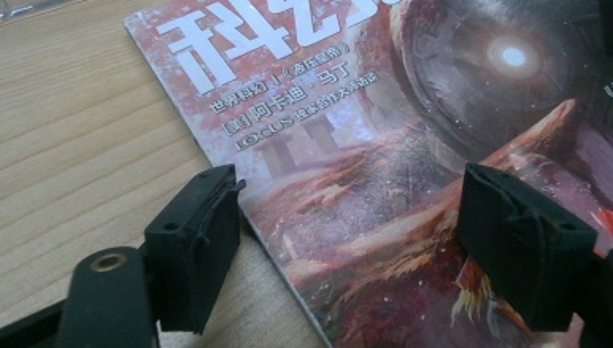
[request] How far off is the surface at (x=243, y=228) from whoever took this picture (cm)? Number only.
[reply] 10.1
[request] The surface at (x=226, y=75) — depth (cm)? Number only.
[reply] 13.0
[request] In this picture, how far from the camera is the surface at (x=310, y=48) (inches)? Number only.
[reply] 5.4
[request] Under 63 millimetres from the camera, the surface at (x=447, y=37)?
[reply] No.
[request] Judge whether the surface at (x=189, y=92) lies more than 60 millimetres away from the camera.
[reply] Yes.
